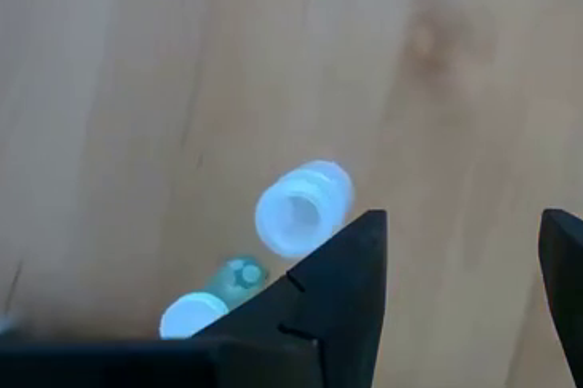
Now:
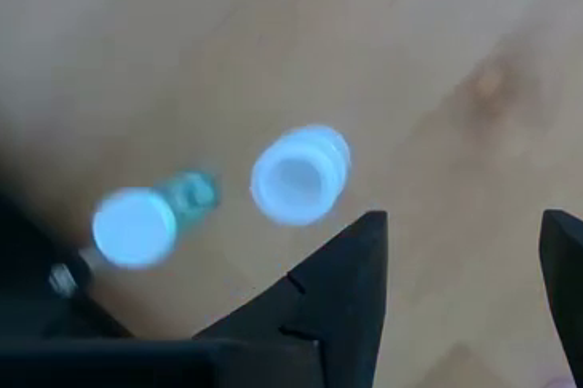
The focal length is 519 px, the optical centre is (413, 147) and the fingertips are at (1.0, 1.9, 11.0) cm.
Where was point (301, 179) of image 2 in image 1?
[297, 211]
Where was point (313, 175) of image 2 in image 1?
[305, 202]
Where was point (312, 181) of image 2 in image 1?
[306, 207]
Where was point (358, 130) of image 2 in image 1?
[341, 148]
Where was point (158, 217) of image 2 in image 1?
[207, 306]
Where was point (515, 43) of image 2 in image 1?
out of view
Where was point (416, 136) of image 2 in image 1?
[390, 124]
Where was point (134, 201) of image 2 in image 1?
[182, 304]
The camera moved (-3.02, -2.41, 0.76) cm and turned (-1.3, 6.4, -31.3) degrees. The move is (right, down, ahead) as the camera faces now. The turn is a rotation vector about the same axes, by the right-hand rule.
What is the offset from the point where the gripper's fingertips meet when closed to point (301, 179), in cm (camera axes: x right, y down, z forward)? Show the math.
Same point in image 1: (297, 211)
Lens distortion: small
Corrected for the turn = (297, 211) rotated by (1.3, -6.4, 31.3) degrees = (223, 114)
Disparity in x = 223 - 301 = -78 px
Pixels from centre = 223 - 413 = -190 px
Depth = (focal length * move right - pixels from centre * move ahead) / disparity = (519 * (-3.02) - (-190) * 0.76) / (-78) = (-1567.38 - (-144.4)) / (-78) = -1422.98 / (-78) = 18.2 cm
Right of the camera = (x - centre x) * depth / focal length = (301 - 413) * 18.2 / 519 = -3.9 cm
Down from the camera = (y - centre y) * depth / focal length = (179 - 147) * 18.2 / 519 = 1.1 cm
From the fingertips = (right, down, depth) - fingertips = (-3.9, 1.1, 18.2) - (1.0, 1.9, 11.0) = (-4.9, -0.8, 7.2) cm
Would the fingertips close on that exact spot? no
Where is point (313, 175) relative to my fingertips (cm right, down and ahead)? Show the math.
Same point in image 1: (305, 202)
Lens distortion: small
Corrected for the turn = (305, 202) rotated by (1.3, -6.4, 31.3) degrees = (235, 110)
Disparity in x = 235 - 313 = -78 px
Pixels from centre = 235 - 413 = -178 px
Depth = (focal length * move right - pixels from centre * move ahead) / disparity = (519 * (-3.02) - (-178) * 0.76) / (-78) = (-1567.38 - (-135.28)) / (-78) = -1432.1 / (-78) = 18.4 cm
Right of the camera = (x - centre x) * depth / focal length = (313 - 413) * 18.4 / 519 = -3.5 cm
Down from the camera = (y - centre y) * depth / focal length = (175 - 147) * 18.4 / 519 = 1.0 cm
From the fingertips = (right, down, depth) - fingertips = (-3.5, 1.0, 18.4) - (1.0, 1.9, 11.0) = (-4.5, -0.9, 7.4) cm
Would the fingertips close on that exact spot? no
